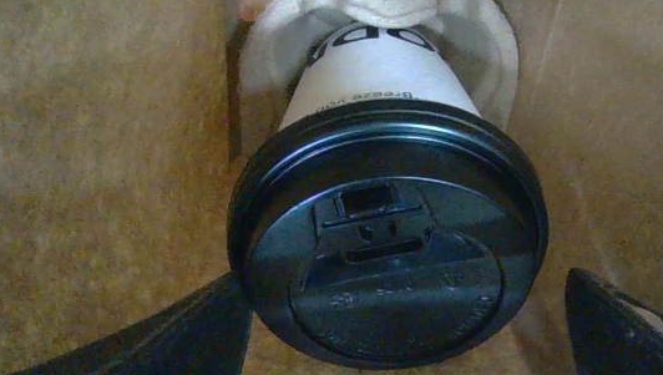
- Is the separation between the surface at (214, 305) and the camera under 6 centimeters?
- No
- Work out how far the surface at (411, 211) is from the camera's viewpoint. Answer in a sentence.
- The camera sees the surface at (411, 211) at a depth of 12.8 centimeters.
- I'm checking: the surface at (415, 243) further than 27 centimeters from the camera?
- No
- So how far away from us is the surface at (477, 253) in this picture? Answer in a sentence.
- The range from the camera to the surface at (477, 253) is 13.1 centimeters.
